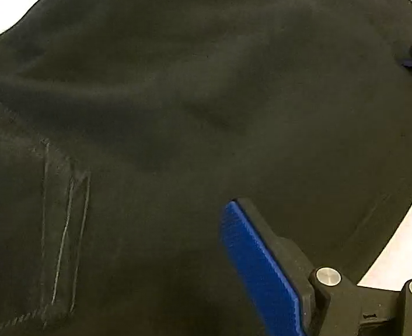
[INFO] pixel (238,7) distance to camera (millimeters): 255
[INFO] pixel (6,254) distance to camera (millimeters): 133
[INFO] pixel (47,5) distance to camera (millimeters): 186
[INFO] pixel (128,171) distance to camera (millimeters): 169
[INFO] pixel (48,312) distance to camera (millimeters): 128
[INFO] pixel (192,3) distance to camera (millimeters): 238
